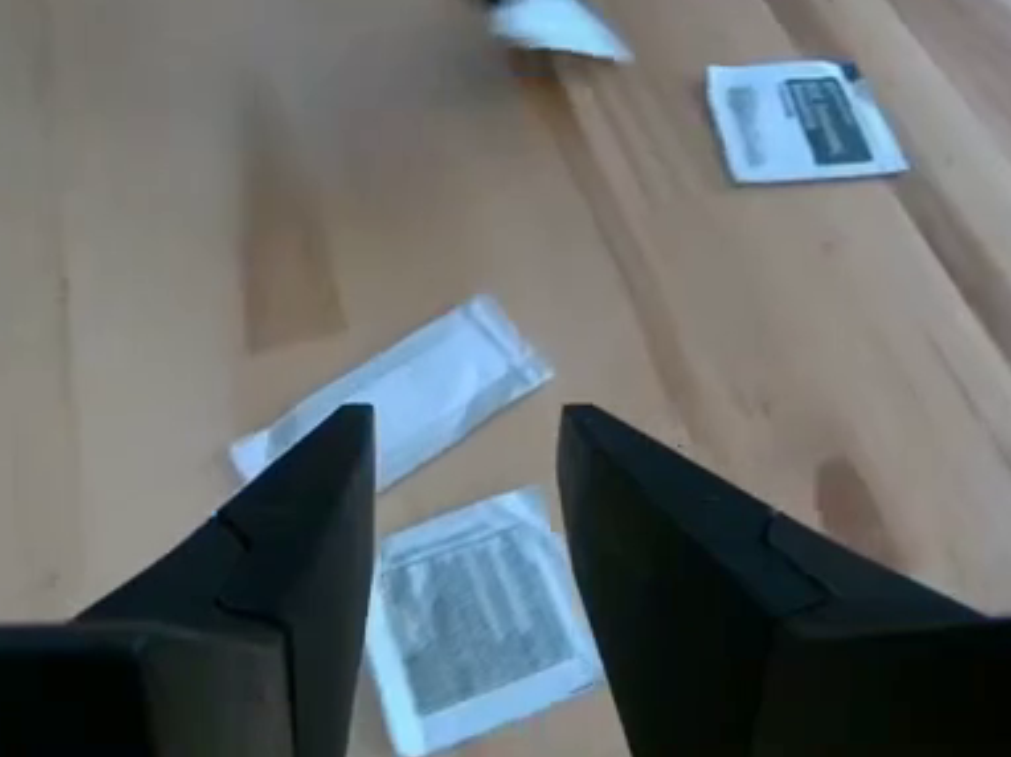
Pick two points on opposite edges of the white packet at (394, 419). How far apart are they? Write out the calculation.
Actual size: about 3.3 cm
Edges: (362, 367), (422, 464)
Apparent size = sqrt((422 - 362)^2 + (464 - 367)^2) = 114 px
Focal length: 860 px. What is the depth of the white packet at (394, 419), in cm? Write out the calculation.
Distance from the camera = focal length * actual size / apparent size = 860 * 3.3 / 114 = 24.9 cm
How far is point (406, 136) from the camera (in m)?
0.290
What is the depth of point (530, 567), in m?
0.218
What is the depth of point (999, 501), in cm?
22.4
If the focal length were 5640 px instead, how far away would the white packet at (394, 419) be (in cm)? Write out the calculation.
Distance from the camera = focal length * actual size / apparent size = 5640 * 3.3 / 114 = 163.3 cm
